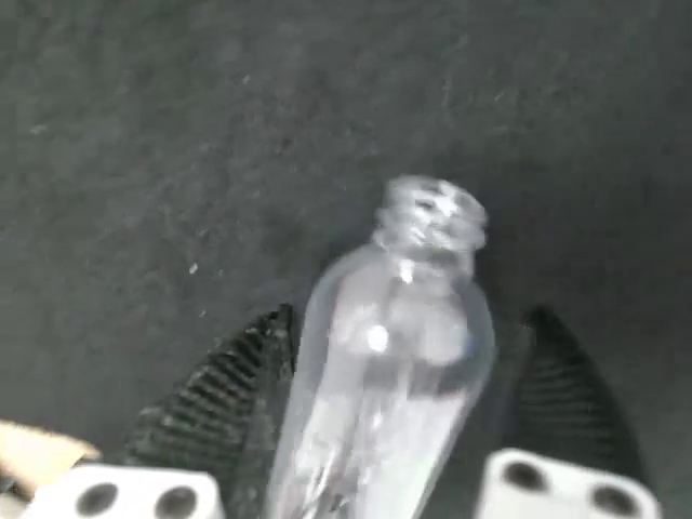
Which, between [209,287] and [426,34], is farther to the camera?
[209,287]

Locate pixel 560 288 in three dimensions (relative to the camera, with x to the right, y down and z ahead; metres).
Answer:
(0.054, 0.008, 0.120)

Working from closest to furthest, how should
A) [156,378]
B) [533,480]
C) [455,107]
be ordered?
[533,480] < [455,107] < [156,378]

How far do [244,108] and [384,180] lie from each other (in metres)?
0.035

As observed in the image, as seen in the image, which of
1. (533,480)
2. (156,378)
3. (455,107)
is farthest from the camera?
(156,378)

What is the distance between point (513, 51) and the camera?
97 mm

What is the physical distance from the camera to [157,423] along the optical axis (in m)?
0.090

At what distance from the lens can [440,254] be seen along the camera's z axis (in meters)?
0.109

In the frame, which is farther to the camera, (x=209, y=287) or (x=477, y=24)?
(x=209, y=287)

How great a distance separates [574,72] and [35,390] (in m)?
0.176

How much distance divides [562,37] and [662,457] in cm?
12.4

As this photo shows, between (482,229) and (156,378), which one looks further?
(156,378)

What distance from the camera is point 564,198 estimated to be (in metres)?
0.109

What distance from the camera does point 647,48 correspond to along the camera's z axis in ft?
0.306

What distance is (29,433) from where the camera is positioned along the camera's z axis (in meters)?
0.169

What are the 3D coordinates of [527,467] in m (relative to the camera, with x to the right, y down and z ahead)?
(0.029, 0.033, 0.077)

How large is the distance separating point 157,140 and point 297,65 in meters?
0.037

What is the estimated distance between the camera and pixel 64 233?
0.129 meters

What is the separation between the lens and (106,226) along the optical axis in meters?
0.126

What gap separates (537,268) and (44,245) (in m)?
0.127

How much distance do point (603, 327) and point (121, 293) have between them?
0.419 ft

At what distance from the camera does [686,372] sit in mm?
128

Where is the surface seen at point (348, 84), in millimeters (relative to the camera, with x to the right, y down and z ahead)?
(2, -36, 103)
